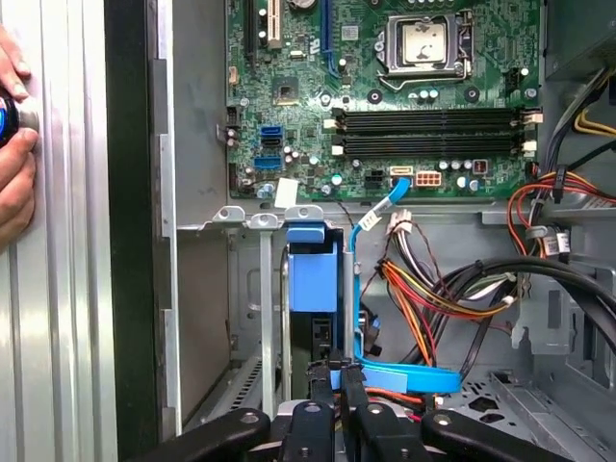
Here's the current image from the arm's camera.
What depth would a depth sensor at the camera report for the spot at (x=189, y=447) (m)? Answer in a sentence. From the lens, the spot at (x=189, y=447) is about 0.096 m away.
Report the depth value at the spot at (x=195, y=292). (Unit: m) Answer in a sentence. The spot at (x=195, y=292) is at a depth of 0.256 m.
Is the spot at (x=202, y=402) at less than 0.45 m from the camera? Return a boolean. True
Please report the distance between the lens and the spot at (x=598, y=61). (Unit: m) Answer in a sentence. The z-distance from the camera to the spot at (x=598, y=61) is 0.267 m.
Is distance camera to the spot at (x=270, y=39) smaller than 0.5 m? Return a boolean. True
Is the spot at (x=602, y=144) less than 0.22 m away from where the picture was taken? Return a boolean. False
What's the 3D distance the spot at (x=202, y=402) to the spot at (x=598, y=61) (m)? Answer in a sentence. The real-world distance between the spot at (x=202, y=402) and the spot at (x=598, y=61) is approximately 0.360 m.
